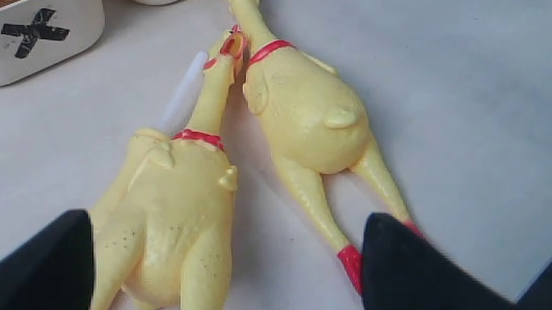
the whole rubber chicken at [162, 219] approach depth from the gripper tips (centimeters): 18.5
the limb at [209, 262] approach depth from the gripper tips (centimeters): 16.6
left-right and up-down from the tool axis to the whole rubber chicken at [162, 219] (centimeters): 4.2 left, 11.0 down
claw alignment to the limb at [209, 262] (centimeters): 1.2 left, 13.0 down
